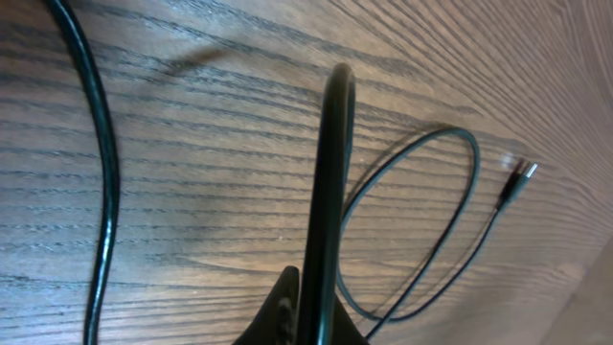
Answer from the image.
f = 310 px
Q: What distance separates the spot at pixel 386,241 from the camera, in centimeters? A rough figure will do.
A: 21 cm
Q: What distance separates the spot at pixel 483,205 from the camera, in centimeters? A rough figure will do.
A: 27 cm
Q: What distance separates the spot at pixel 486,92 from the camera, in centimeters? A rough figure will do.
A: 20 cm
